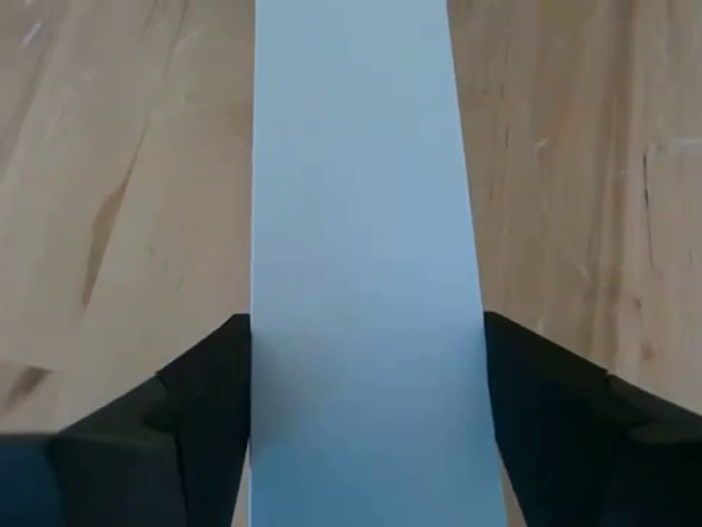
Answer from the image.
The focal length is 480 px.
Is the separation between the white strip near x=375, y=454 and the tool tip below 0.06 metres? (yes/no) Yes
